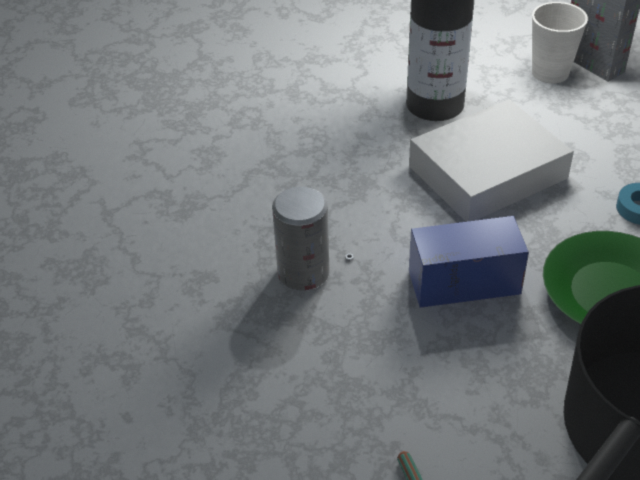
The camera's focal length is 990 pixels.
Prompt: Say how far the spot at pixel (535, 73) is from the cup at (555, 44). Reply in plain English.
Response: From the spot at pixel (535, 73) to the cup at (555, 44) it is 0.07 m.

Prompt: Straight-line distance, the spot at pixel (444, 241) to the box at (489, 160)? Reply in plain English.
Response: distance from the spot at pixel (444, 241) to the box at (489, 160) is roughly 0.20 m

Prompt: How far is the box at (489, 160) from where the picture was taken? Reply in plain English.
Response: Measured from the camera, the box at (489, 160) is 1.33 m away.

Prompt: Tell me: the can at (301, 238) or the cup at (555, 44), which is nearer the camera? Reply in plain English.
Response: The can at (301, 238) and the cup at (555, 44) differ in depth, and the closer of them is the can.

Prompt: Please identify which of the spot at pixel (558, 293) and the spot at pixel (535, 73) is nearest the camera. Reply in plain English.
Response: Looking at the spot at pixel (558, 293) and the spot at pixel (535, 73), the camera sits closer to the spot at pixel (558, 293).

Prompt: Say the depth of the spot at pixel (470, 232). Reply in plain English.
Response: The distance between the lens and the spot at pixel (470, 232) is 1.19 m.

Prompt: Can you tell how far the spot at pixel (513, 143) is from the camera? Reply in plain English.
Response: The spot at pixel (513, 143) lies at roughly 1.35 m from the camera.

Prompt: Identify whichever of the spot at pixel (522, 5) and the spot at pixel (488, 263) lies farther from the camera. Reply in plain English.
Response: Checking the spot at pixel (522, 5) against the spot at pixel (488, 263), the farther from the camera turns out to be the spot at pixel (522, 5).

